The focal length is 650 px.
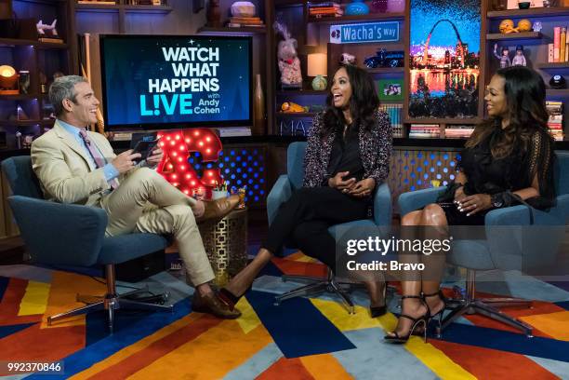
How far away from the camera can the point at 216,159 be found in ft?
16.0

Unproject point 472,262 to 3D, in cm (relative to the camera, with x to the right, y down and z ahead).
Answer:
(86, 33, 294)

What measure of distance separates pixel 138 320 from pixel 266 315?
0.64 metres

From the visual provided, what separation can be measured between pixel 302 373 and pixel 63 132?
5.33ft

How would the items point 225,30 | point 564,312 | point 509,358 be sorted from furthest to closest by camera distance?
point 225,30 > point 564,312 > point 509,358

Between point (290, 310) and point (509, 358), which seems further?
point (290, 310)

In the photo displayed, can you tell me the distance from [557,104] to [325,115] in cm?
227

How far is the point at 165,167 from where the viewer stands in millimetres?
4750

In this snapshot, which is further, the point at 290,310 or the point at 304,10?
the point at 304,10

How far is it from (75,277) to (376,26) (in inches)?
126

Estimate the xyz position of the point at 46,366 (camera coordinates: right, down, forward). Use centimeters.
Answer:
(-98, 73, 268)

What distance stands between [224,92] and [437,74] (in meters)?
1.76

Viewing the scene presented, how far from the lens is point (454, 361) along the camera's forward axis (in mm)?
2693

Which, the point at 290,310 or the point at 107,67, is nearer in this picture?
the point at 290,310

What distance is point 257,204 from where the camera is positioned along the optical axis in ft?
18.1

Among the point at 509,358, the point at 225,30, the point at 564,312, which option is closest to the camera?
the point at 509,358

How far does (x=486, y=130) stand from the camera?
3.29m

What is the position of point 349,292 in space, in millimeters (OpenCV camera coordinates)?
(364, 579, 3648)

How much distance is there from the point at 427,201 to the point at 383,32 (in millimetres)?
2515

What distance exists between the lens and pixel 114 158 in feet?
10.5

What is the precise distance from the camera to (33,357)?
2793 millimetres

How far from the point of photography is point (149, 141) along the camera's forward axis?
10.3 feet

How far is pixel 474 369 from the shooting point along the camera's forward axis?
262 centimetres
